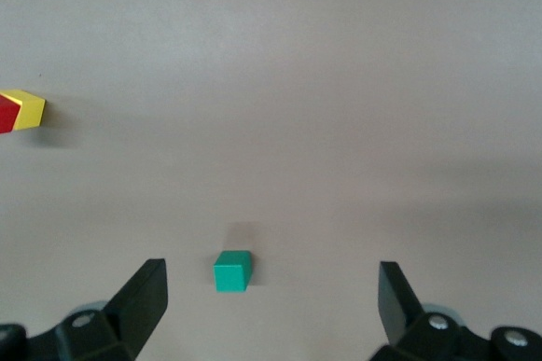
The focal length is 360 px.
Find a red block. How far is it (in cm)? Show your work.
Location: (9, 108)
Opposite edges: (10, 101), (10, 131)
Apparent span = 131 − 101 = 30 px
Actual span ≈ 4.7 cm
Distance from the camera = focal length × actual span / apparent span = 360 × 4.7 / 30 = 56.4 cm
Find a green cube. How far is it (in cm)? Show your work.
Location: (233, 270)
Opposite edges: (232, 251), (232, 291)
Apparent span = 291 − 251 = 40 px
Actual span ≈ 6.4 cm
Distance from the camera = focal length × actual span / apparent span = 360 × 6.4 / 40 = 57.6 cm
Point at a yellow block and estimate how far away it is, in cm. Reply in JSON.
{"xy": [32, 104], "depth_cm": 58.5}
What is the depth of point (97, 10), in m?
0.573
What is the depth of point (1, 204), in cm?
64.9
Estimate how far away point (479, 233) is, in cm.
58.2
